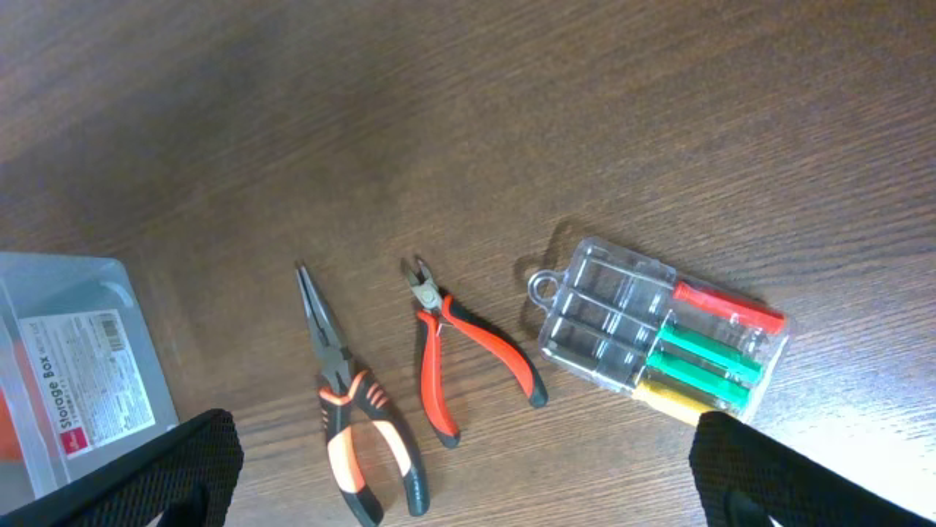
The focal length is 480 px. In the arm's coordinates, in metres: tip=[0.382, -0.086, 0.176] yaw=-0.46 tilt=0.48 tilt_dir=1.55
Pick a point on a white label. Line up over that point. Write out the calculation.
White label: pixel (95, 400)
Where the gripper would land: (533, 322)
Offset right in the image ≈ -0.246 m
Offset up in the image ≈ -0.046 m
Image right, in the arm's axes = (cos(yaw), sin(yaw)) = (cos(-0.46), sin(-0.46)) = (0.896, -0.444)
Image up, in the arm's axes = (-sin(yaw), cos(yaw)) = (0.444, 0.896)
Move = offset right · image right + offset up · image up = -0.246 · (0.896, -0.444) + (-0.046) · (0.444, 0.896) = (-0.241, 0.068) m
Goal = tip + move = (0.382, -0.086) + (-0.241, 0.068) = (0.141, -0.018) m
Distance to move = √((-0.241)² + 0.068²) = 0.250 m
Already lined up (within 0.02 m)? 0.250 ≥ 0.02, so no
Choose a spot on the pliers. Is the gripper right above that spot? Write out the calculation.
Pliers: pixel (353, 390)
Where the gripper would land: (533, 322)
Offset right in the image ≈ -0.106 m
Offset up in the image ≈ -0.043 m
Image right, in the arm's axes = (cos(yaw), sin(yaw)) = (cos(-0.46), sin(-0.46)) = (0.896, -0.444)
Image up, in the arm's axes = (-sin(yaw), cos(yaw)) = (0.444, 0.896)
Move = offset right · image right + offset up · image up = -0.106 · (0.896, -0.444) + (-0.043) · (0.444, 0.896) = (-0.114, 0.009) m
Goal = tip + move = (0.382, -0.086) + (-0.114, 0.009) = (0.268, -0.077) m
Distance to move = √((-0.114)² + 0.009²) = 0.114 m
Lined up (within 0.02 m)? 0.114 ≥ 0.02, so no
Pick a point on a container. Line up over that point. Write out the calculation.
Container: pixel (670, 341)
Where the gripper would land: (533, 322)
Offset right in the image ≈ 0.073 m
Offset up in the image ≈ -0.006 m
Image right, in the arm's axes = (cos(yaw), sin(yaw)) = (cos(-0.46), sin(-0.46)) = (0.896, -0.444)
Image up, in the arm's axes = (-sin(yaw), cos(yaw)) = (0.444, 0.896)
Move = offset right · image right + offset up · image up = 0.073 · (0.896, -0.444) + (-0.006) · (0.444, 0.896) = (0.063, -0.038) m
Goal = tip + move = (0.382, -0.086) + (0.063, -0.038) = (0.445, -0.124) m
Distance to move = √(0.063² + (-0.038)²) = 0.074 m
Already lined up (within 0.02 m)? 0.074 ≥ 0.02, so no
